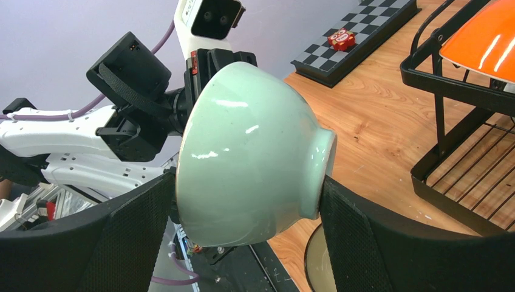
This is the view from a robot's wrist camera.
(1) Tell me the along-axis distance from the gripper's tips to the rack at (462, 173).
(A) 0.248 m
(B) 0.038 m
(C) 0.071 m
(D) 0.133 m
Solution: D
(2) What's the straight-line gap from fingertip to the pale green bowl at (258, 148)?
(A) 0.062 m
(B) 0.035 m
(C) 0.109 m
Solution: B
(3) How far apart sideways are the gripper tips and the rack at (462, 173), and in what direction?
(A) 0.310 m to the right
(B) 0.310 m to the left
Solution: A
